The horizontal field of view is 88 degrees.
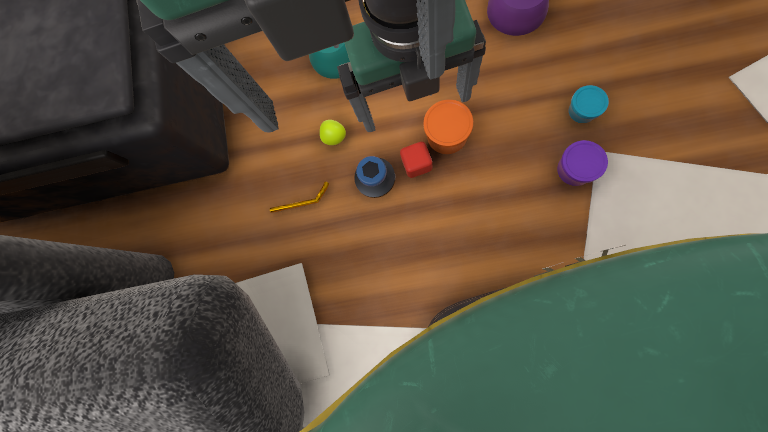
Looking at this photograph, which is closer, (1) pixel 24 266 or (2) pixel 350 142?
(1) pixel 24 266

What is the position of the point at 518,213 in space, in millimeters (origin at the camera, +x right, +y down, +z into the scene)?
(236, -4, 703)

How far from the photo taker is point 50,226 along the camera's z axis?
0.813 m

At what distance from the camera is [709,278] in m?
0.199

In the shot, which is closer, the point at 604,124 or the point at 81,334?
the point at 81,334

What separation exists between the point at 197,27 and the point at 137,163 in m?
0.600

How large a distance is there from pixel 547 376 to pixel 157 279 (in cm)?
71.0

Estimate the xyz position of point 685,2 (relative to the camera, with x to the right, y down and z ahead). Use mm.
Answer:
(552, -391, 734)

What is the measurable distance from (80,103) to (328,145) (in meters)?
0.382

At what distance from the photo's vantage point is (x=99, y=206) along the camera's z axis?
808mm

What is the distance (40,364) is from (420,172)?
57.2cm

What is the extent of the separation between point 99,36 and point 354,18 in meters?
0.444

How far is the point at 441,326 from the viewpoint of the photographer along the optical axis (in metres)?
0.228

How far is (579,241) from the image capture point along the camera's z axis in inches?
26.84

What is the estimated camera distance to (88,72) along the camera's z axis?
578 mm

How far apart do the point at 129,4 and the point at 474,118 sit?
1.938 ft

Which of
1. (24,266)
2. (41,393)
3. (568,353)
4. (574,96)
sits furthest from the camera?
(574,96)

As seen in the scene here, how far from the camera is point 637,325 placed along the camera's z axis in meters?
0.198

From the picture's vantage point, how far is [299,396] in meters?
0.619

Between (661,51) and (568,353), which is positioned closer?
(568,353)

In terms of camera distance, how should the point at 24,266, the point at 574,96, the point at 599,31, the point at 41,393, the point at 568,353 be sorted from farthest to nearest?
the point at 599,31 → the point at 574,96 → the point at 24,266 → the point at 41,393 → the point at 568,353

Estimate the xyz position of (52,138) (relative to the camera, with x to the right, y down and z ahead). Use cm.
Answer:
(-48.7, -11.4, 58.9)

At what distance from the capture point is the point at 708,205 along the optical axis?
664mm
